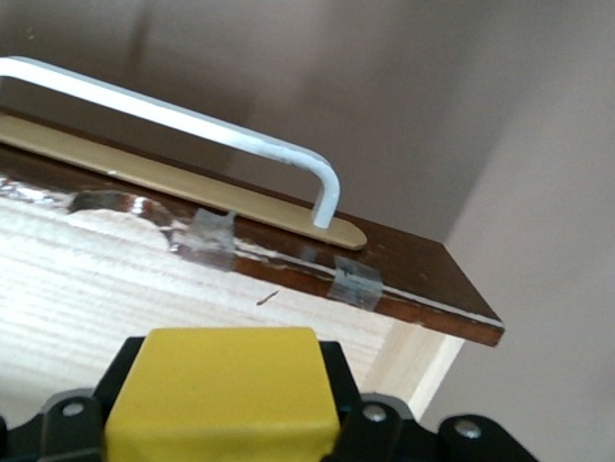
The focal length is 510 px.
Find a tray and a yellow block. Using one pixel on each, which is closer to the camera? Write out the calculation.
Tray: at (7, 285), depth ≈ 28.1 cm
Yellow block: at (219, 406), depth ≈ 11.0 cm
Compare the depths: 11.0 < 28.1
Closer: yellow block
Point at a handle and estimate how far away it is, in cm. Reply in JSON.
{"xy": [158, 113], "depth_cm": 21.5}
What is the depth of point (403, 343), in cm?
27.1
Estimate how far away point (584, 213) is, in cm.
38.9
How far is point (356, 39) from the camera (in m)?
0.340
